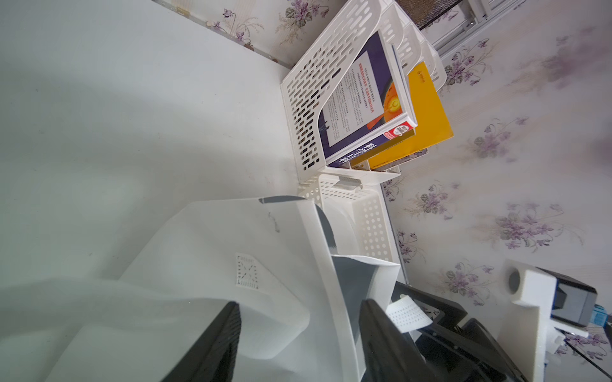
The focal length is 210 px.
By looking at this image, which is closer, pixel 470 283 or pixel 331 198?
pixel 331 198

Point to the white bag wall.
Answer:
(198, 248)

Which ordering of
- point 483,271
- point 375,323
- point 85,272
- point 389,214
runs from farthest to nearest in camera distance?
point 389,214
point 483,271
point 85,272
point 375,323

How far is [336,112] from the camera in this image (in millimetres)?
448

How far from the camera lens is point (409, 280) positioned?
0.747 meters

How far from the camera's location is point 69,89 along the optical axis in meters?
0.287

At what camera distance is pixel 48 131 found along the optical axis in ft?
0.861

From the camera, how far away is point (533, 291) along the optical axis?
16.6 centimetres

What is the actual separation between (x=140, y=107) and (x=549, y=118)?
0.883 m

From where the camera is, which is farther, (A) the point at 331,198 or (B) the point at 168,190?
(A) the point at 331,198

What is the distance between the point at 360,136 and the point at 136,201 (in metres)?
0.367

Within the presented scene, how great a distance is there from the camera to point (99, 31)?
331mm

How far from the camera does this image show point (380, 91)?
37.3 centimetres

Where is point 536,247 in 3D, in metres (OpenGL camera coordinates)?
(0.591, -0.139, -0.539)

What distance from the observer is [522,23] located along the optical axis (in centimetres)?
55.5

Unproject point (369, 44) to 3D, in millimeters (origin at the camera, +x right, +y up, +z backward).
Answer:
(124, 249, -395)

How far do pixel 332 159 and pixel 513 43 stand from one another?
59.5 centimetres

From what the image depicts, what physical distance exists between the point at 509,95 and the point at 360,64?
18.88 inches
